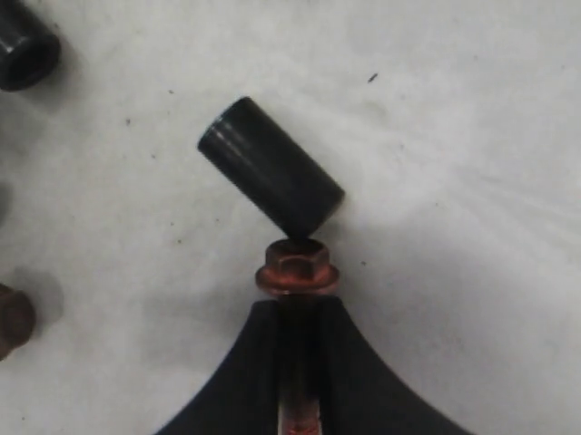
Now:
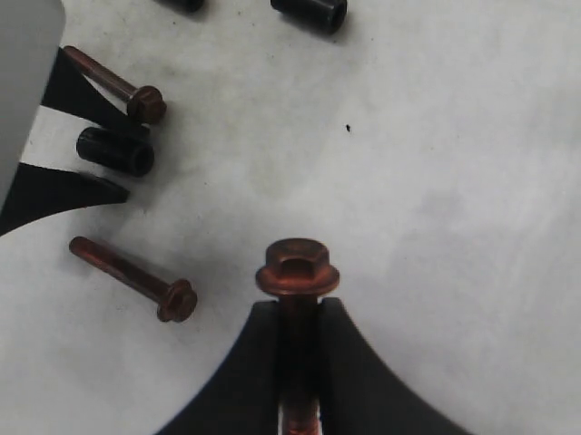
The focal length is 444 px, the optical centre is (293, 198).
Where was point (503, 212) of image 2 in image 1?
out of view
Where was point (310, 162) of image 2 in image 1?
hidden
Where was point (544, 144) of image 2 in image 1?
out of view
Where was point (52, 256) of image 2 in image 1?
out of view
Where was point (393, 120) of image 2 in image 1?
hidden
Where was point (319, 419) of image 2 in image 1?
moved
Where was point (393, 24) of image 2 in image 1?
[396, 224]
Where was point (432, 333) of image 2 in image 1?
out of view
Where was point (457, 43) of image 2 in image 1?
[488, 290]
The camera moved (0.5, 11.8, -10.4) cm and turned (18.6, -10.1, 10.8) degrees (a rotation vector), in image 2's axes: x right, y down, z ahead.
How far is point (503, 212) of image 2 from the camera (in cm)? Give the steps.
Same point in image 1: out of view, so can't triangulate
Depth ~ 18.6 cm
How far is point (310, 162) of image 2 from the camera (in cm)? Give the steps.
Same point in image 1: hidden, so can't triangulate
Depth ~ 20.8 cm
